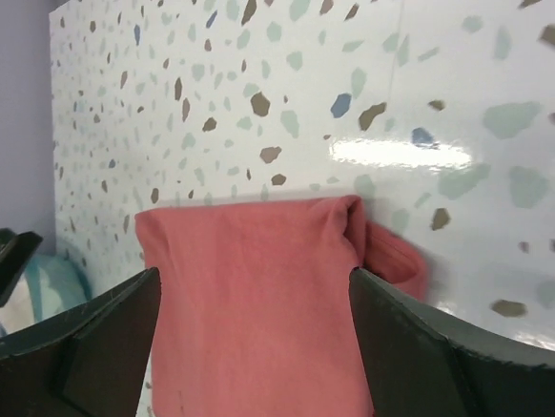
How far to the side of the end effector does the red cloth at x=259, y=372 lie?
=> The side offset from the fingertips to the red cloth at x=259, y=372 works out to 0.3 centimetres to the right.
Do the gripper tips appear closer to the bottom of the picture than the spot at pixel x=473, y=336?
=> No.
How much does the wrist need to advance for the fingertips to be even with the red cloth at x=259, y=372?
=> The remaining forward travel before the fingers are even with the red cloth at x=259, y=372 is 1.4 centimetres.
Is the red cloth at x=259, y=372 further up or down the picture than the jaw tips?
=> The red cloth at x=259, y=372 is further down in the picture.
